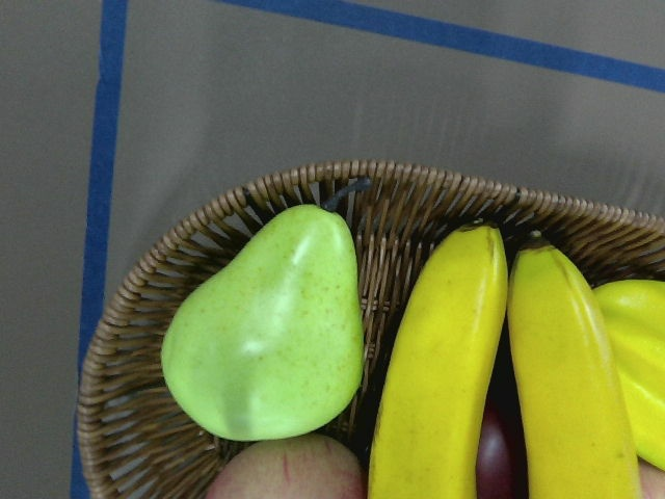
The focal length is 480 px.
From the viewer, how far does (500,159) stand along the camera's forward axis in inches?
8.77

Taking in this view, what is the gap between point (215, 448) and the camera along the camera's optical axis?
9.23 inches

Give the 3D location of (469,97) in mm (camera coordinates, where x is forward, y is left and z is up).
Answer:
(215, -61, 68)

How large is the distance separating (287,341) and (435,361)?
0.050 metres

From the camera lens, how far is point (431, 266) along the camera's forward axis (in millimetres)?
179

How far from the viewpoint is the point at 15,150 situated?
20.5 cm

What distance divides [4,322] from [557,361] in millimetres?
237

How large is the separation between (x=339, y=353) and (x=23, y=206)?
0.510 feet

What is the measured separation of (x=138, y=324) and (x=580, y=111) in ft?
0.709

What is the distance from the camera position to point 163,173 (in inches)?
8.35

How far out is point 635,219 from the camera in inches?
7.37

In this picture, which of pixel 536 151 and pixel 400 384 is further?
pixel 536 151

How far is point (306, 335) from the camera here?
16.2cm

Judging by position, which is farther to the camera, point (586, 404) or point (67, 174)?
point (67, 174)

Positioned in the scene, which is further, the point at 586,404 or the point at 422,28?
the point at 422,28

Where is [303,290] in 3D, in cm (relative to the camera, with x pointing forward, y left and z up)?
(16.4, 1.0, -1.5)

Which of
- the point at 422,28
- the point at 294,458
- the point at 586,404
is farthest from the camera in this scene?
the point at 422,28

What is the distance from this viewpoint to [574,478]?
154mm

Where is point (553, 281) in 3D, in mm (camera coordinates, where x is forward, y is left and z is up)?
(169, -78, -12)

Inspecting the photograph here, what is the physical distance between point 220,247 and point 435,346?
0.095 m

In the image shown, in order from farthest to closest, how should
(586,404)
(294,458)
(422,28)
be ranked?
(422,28), (294,458), (586,404)

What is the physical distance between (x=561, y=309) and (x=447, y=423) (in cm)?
5.5

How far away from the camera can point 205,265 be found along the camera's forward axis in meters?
0.198
